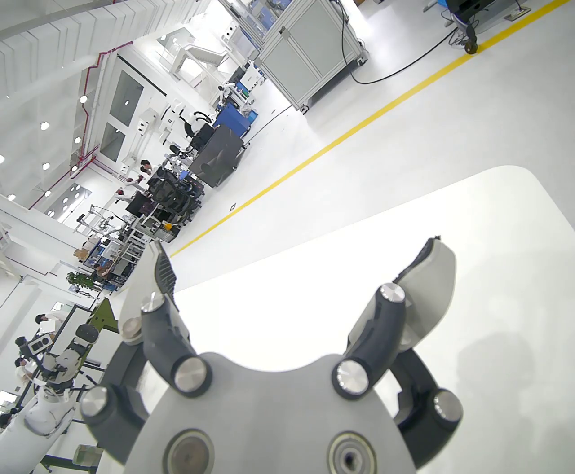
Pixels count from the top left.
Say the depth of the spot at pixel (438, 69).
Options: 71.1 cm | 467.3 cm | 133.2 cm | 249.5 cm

133.2 cm

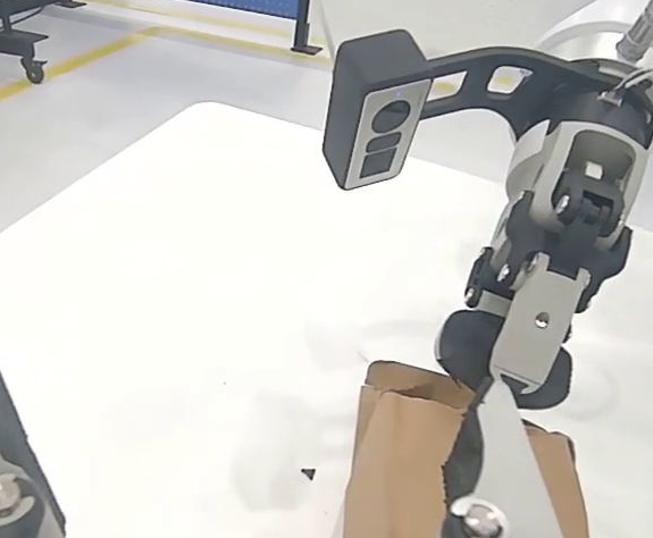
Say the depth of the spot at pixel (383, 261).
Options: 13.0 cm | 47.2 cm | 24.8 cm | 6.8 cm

47.2 cm

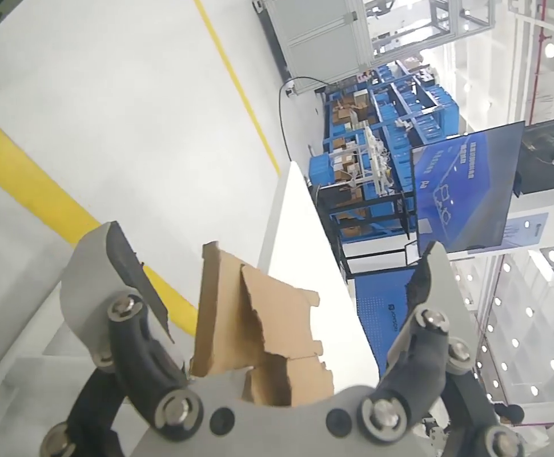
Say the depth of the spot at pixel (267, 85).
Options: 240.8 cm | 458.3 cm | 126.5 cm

240.8 cm

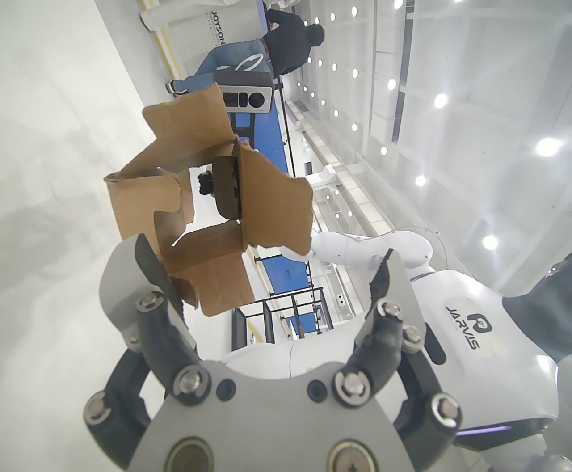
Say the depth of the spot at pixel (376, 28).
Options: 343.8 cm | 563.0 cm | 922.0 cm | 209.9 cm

343.8 cm

